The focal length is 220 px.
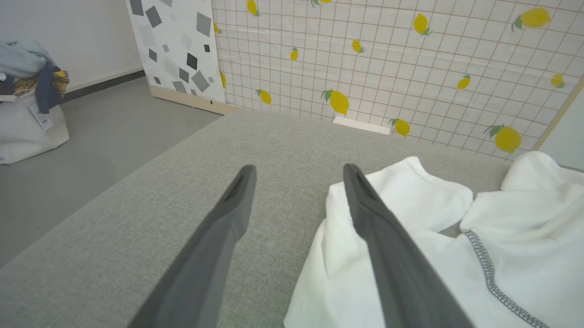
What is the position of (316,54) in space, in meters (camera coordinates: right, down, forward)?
(0.100, -0.383, 0.847)

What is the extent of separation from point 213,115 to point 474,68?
1.12 metres

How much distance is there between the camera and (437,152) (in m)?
0.35

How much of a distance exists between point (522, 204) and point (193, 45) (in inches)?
47.75

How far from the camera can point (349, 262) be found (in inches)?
7.20

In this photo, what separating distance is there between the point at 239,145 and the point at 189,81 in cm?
100.5

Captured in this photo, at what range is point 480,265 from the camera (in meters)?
0.19

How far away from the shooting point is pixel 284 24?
2.742 feet

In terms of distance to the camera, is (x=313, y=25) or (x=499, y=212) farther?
(x=313, y=25)

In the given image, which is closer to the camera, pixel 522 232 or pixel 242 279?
pixel 242 279

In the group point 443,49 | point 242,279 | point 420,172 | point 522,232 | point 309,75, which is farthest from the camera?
point 309,75

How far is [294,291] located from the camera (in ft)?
0.56

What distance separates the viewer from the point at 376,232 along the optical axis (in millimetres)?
79

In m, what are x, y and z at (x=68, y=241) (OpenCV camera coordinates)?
(-0.221, 0.086, 0.212)

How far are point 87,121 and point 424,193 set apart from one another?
151.7cm

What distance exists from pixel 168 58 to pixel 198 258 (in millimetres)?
1343

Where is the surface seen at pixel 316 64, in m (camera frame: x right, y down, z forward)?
(0.101, -0.351, 0.868)

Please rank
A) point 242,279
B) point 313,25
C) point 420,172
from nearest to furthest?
point 242,279 < point 420,172 < point 313,25

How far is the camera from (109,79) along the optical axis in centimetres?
146.2

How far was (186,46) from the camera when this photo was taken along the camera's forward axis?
1055 mm

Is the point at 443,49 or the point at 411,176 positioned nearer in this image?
the point at 411,176

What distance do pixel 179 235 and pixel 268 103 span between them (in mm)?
896

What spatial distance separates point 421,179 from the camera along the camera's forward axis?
0.27 meters
